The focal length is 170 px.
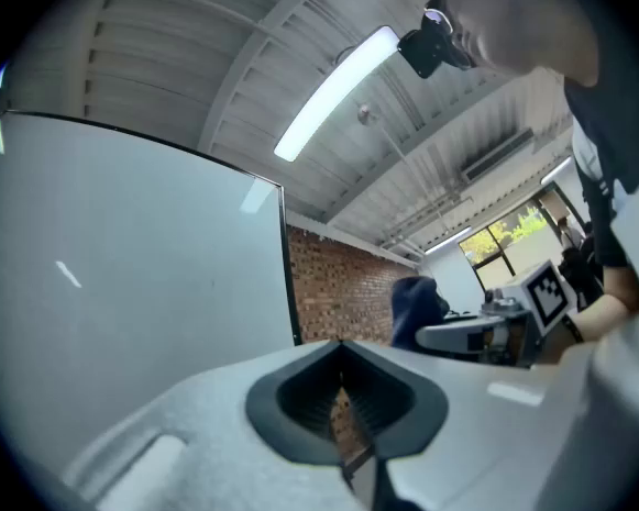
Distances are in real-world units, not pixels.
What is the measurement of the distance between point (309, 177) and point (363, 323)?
1.810m

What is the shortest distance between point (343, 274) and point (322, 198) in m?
1.029

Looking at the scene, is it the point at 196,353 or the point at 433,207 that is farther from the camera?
the point at 433,207

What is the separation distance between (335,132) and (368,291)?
77.54 inches

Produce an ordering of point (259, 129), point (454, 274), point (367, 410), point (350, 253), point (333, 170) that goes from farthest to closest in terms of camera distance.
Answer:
point (454, 274)
point (350, 253)
point (333, 170)
point (259, 129)
point (367, 410)

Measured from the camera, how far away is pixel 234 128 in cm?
116.1

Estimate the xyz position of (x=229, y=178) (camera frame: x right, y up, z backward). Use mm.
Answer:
(-244, 206, -402)

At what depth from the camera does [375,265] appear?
2691 millimetres

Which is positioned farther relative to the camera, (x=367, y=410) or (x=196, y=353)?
(x=196, y=353)

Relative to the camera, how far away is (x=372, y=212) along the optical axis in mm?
2497

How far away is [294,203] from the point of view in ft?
6.885

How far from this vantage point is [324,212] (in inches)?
92.02

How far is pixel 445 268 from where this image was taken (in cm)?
356.6

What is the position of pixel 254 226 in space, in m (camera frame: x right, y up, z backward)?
(-0.156, 0.069, -0.387)

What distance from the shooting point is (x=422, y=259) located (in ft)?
13.131

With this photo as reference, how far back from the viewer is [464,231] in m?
3.198

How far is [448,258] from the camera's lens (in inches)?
139.79

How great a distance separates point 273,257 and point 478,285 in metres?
4.700

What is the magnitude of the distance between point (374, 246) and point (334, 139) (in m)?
2.105

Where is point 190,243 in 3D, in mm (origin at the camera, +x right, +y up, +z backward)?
(-246, 24, -280)

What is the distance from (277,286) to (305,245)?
158.3cm

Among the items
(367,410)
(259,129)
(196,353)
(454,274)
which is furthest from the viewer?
(454,274)

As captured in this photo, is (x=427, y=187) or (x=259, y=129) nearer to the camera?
(x=259, y=129)
